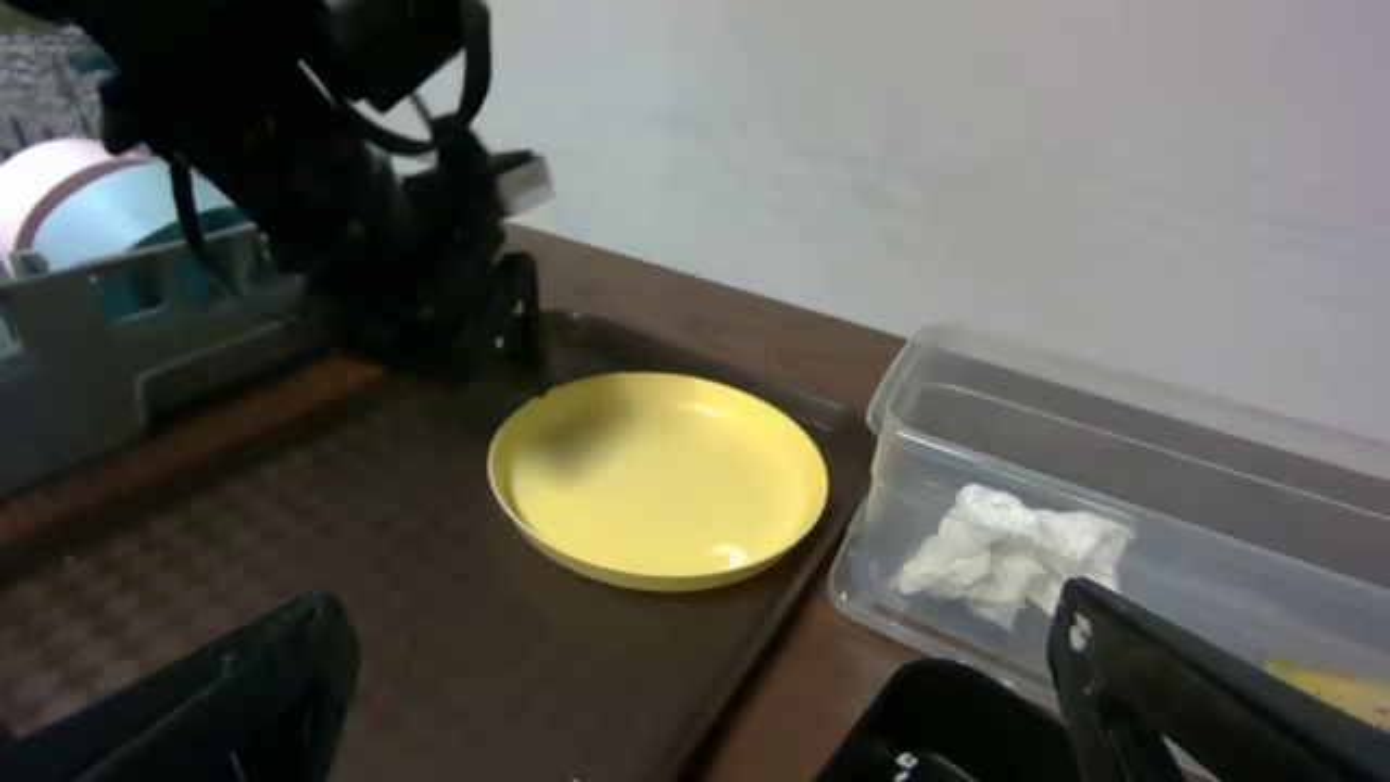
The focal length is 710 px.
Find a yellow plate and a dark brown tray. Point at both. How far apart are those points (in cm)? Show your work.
Yellow plate: at (654, 470), depth ≈ 40.7 cm
Dark brown tray: at (548, 676), depth ≈ 28.5 cm
Gap across the image ≈ 7.9 cm
Depth gap = 40.7 − 28.5 = 12.2 cm
Straight-line distance = √(gap across the image² + depth gap²) = √(7.9² + 12.2²) = 14.5 cm
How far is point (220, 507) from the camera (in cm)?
35.2
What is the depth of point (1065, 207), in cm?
51.0
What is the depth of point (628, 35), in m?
0.633
